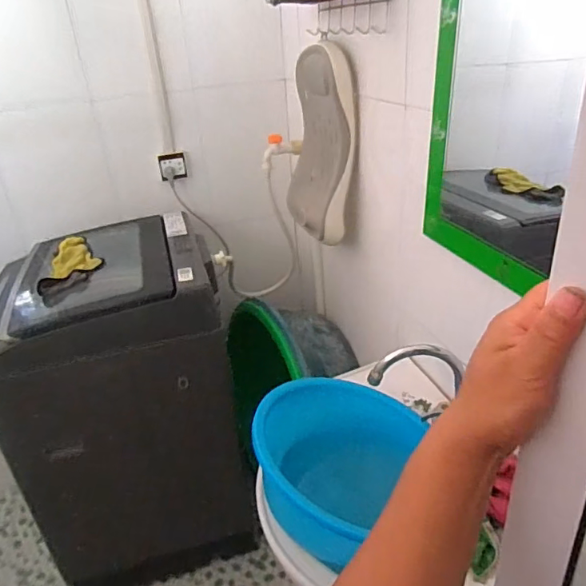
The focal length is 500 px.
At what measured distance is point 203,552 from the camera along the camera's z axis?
58.68 inches

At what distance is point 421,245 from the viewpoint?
1029mm

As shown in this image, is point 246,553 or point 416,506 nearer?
point 416,506

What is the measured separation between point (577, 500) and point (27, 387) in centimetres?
108.2

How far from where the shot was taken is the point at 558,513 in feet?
1.093

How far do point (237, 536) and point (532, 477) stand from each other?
4.420 ft

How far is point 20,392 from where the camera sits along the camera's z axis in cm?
108.7

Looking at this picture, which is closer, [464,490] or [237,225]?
[464,490]

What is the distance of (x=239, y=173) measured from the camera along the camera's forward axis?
162.7cm

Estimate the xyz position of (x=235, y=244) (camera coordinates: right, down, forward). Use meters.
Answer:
(-0.195, -0.167, 1.701)

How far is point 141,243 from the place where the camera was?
133.5 centimetres

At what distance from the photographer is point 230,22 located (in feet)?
4.674

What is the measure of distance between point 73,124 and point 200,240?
0.522 meters

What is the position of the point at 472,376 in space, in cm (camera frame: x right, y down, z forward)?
(11.0, 5.1, 30.8)

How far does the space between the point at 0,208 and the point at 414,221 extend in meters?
1.179

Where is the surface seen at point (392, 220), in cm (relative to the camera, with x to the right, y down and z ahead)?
(22.6, -16.5, 112.6)

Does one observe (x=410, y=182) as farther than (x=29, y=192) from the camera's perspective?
No

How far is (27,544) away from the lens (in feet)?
5.289

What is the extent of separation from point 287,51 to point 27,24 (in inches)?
28.06

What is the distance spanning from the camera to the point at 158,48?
1369mm

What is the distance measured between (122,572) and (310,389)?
90.2 cm

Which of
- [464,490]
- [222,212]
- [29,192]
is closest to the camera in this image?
[464,490]

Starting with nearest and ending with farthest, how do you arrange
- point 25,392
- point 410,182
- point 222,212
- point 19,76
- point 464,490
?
1. point 464,490
2. point 410,182
3. point 25,392
4. point 19,76
5. point 222,212
